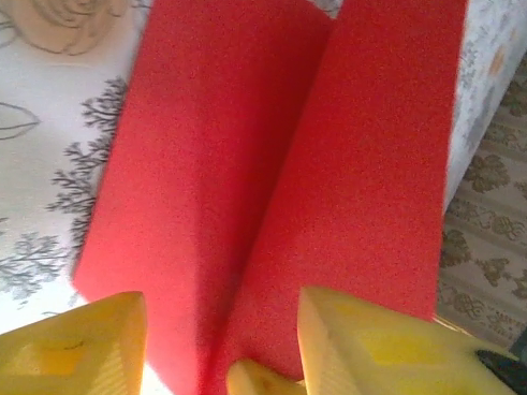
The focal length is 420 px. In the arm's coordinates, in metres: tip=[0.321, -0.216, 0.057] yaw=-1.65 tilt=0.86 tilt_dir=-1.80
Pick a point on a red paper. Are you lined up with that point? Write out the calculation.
Red paper: pixel (191, 231)
Going straight down, the gripper lands at: (112, 230)
Error right in the image ≈ 0.025 m
Error up in the image ≈ -0.014 m
Image right, in the arm's axes = (cos(yaw), sin(yaw)) = (cos(-1.65), sin(-1.65)) = (-0.079, -0.997)
Image up, in the arm's axes = (-sin(yaw), cos(yaw)) = (0.997, -0.079)
Move = error right × image right + error up × image up = 0.025 × (-0.079, -0.997) + (-0.014) × (0.997, -0.079) = (-0.016, -0.024) m
Goal = tip + move = (0.321, -0.216) + (-0.016, -0.024) = (0.305, -0.240) m
Length of the move = √((-0.016)² + (-0.024)²) = 0.029 m
Lined up (within 0.02 m)? 0.029 ≥ 0.02, so no
